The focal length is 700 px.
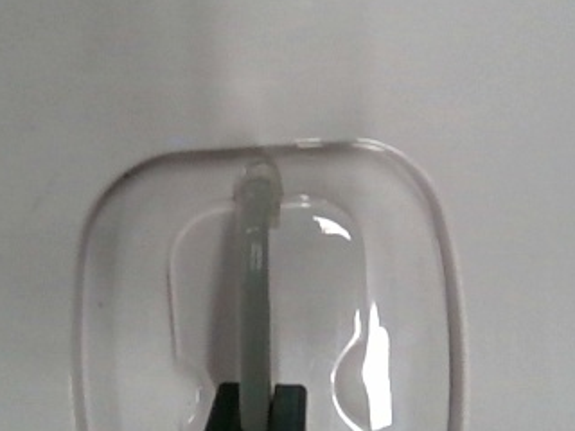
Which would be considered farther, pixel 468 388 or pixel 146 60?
pixel 468 388

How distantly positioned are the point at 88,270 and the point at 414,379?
0.090 m

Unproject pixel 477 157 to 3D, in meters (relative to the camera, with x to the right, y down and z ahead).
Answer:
(0.049, -0.015, 0.180)

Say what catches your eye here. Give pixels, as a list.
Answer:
- thin clear handle (257,270)

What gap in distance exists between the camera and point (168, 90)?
168 millimetres

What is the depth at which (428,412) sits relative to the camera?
19.0 centimetres

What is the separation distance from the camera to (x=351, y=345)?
18.6 centimetres

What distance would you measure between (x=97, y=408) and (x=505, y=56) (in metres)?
0.139

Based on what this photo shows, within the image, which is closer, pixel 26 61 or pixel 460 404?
pixel 26 61

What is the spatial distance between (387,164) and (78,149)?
0.254 feet

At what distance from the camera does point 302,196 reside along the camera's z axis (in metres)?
0.180

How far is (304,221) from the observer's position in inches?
7.10

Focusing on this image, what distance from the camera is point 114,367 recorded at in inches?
7.20

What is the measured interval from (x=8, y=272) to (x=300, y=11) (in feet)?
0.319

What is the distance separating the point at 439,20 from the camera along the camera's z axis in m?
0.171

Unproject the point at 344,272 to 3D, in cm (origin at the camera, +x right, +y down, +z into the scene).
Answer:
(1.5, 1.5, 18.3)

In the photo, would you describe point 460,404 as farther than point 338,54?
Yes

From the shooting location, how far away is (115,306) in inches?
7.11
